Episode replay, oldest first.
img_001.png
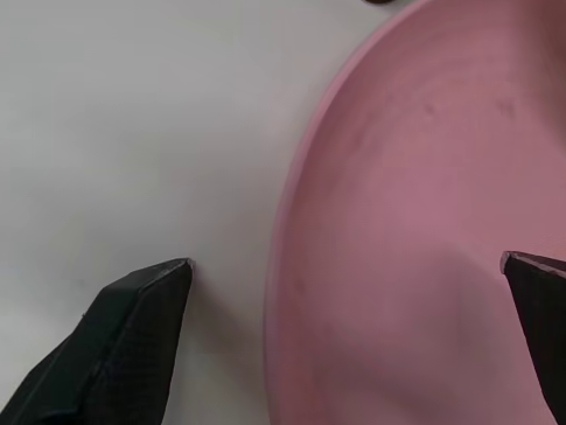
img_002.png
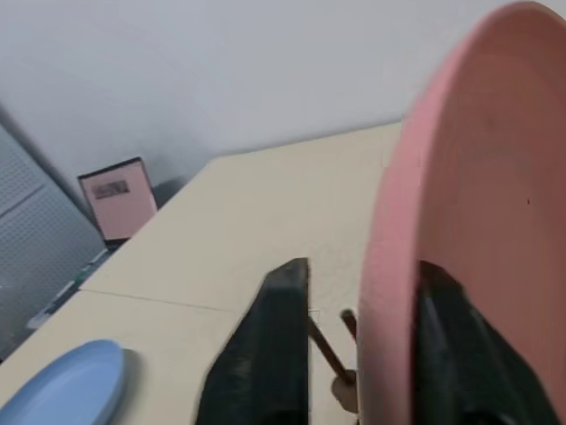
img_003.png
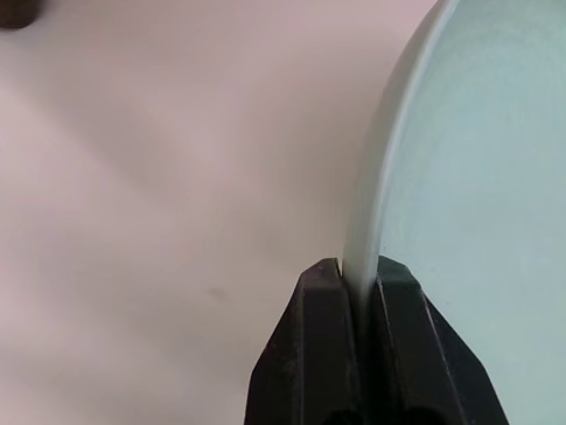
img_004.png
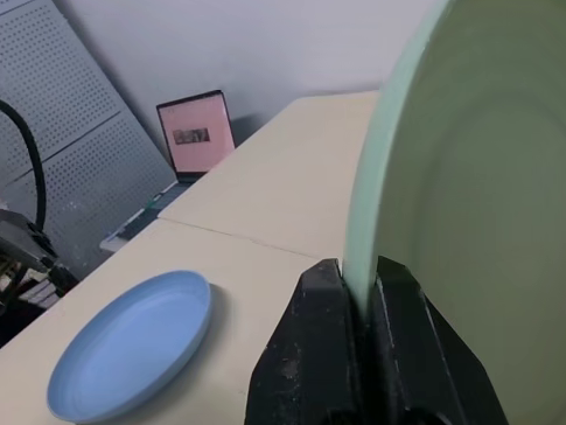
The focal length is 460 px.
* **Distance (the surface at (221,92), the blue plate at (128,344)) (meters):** 0.608
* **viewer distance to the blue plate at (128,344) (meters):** 0.479
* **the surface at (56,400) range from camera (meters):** 0.428
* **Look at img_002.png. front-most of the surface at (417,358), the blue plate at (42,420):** surface at (417,358)
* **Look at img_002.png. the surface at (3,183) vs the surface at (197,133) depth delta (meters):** 0.321
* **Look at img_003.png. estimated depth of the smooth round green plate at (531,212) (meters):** 0.151
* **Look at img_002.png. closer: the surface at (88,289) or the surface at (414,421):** surface at (414,421)
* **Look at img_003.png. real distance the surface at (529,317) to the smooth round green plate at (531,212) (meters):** 0.037
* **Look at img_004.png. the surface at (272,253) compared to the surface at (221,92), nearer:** surface at (272,253)
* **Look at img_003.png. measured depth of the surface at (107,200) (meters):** 0.153
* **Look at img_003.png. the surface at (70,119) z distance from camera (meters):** 0.149
